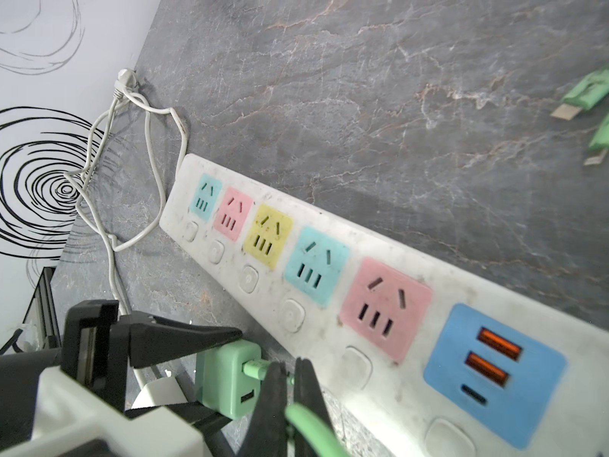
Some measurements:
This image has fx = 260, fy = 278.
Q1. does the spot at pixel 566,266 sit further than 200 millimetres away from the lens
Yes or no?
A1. No

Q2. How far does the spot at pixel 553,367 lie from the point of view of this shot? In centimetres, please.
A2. 9.1 centimetres

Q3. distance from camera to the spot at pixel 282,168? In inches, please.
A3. 8.6 inches

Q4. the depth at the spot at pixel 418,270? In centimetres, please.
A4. 11.9 centimetres

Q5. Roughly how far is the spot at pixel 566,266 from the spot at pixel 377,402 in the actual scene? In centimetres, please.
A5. 9.8 centimetres

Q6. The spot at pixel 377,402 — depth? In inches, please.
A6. 4.6 inches

